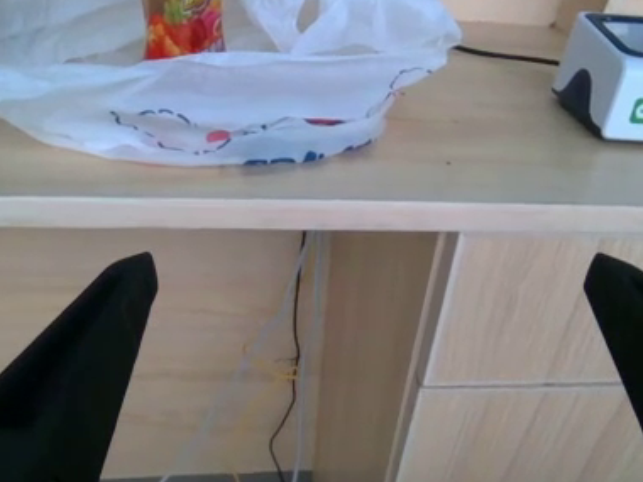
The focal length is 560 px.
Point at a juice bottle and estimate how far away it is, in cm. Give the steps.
Pixel: (186, 4)
Opposite edges: (147, 18), (220, 15)
Size in pixels = √((220 - 147)² + (18 - 15)²) = 73 px
Actual size ≈ 4.9 cm
Depth = focal length × actual size / size in pixels = 560 × 4.9 / 73 = 37.6 cm
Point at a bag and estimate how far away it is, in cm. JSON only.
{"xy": [24, 44], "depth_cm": 35.1}
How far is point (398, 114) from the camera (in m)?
0.391
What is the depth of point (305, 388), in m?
1.013
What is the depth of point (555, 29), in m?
0.623
